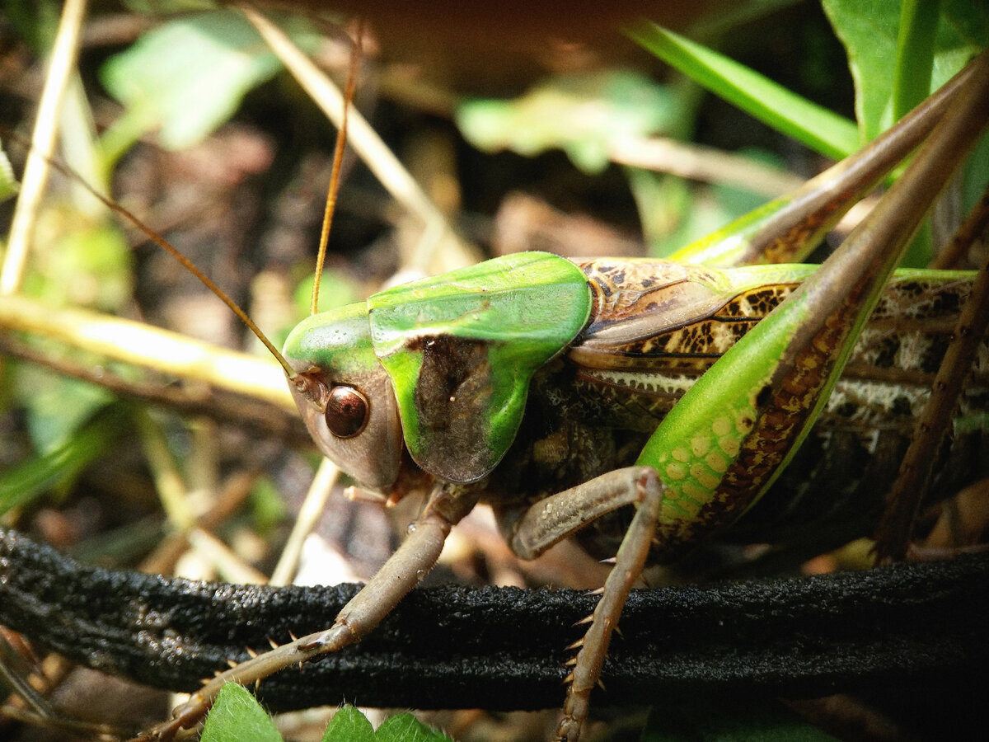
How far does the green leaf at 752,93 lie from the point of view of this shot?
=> 4.5 cm.
